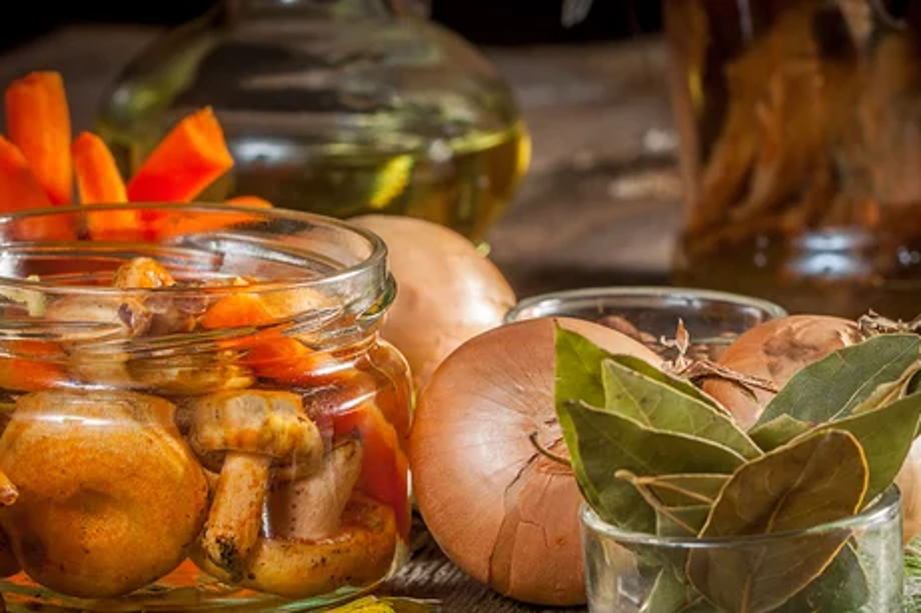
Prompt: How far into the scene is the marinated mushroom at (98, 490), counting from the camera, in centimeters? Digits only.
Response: 52.0

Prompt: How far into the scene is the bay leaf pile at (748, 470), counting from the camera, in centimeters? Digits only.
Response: 47.8

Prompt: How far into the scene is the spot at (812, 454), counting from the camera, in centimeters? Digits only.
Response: 47.9

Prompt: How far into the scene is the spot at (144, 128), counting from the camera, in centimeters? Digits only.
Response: 79.7

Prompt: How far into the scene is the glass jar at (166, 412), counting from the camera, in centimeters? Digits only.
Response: 52.6

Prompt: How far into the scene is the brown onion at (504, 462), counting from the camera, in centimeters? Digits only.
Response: 55.6

